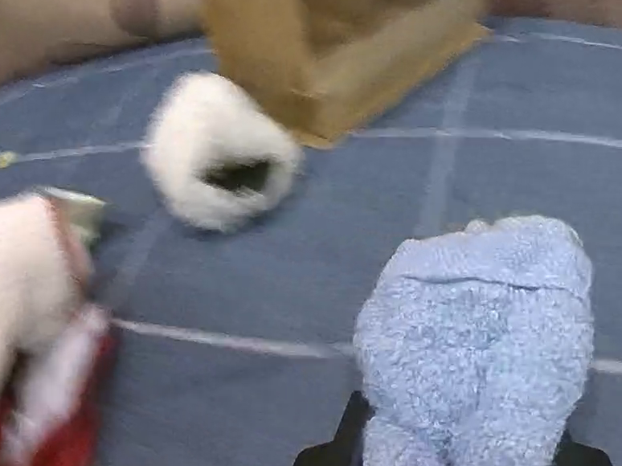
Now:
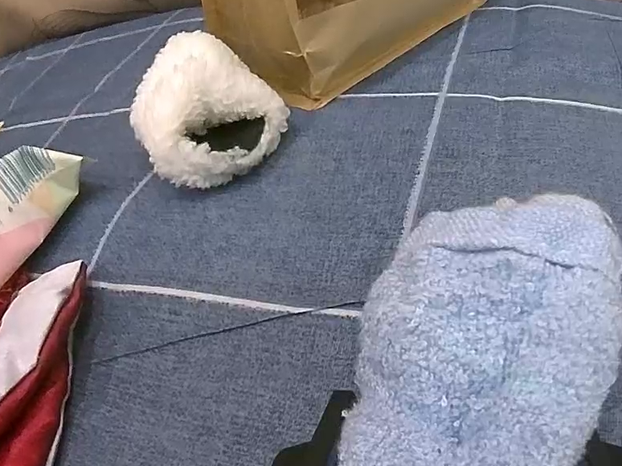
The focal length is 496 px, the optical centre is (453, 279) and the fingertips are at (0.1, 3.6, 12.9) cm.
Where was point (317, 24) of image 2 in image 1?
[326, 65]
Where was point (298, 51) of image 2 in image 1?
[309, 91]
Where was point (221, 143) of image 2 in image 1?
[238, 186]
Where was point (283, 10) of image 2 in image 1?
[292, 52]
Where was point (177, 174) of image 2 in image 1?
[196, 217]
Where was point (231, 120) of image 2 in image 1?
[246, 163]
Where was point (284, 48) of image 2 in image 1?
[295, 89]
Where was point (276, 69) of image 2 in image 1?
[287, 109]
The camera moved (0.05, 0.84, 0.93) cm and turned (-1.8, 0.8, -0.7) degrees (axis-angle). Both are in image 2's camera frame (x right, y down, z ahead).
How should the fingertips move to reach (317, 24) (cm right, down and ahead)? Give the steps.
Same point in image 1: (326, 65)
Lens distortion: too large to triangulate
Depth by eye ≈ 19.4 cm
Right of the camera ≈ -6.1 cm
Down from the camera ≈ -11.3 cm
From the fingertips = (right, down, depth) - fingertips = (-6.1, -11.3, 19.4) - (0.1, 3.6, 12.9) = (-6.2, -14.9, 6.5) cm
If I closed now, would that point be between the fingertips? no
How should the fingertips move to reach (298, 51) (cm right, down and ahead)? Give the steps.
Same point in image 1: (309, 91)
Lens distortion: too large to triangulate
Depth by eye ≈ 19.7 cm
Right of the camera ≈ -6.9 cm
Down from the camera ≈ -10.2 cm
From the fingertips = (right, down, depth) - fingertips = (-6.9, -10.2, 19.7) - (0.1, 3.6, 12.9) = (-7.0, -13.8, 6.8) cm
If I closed now, would that point be between the fingertips? no
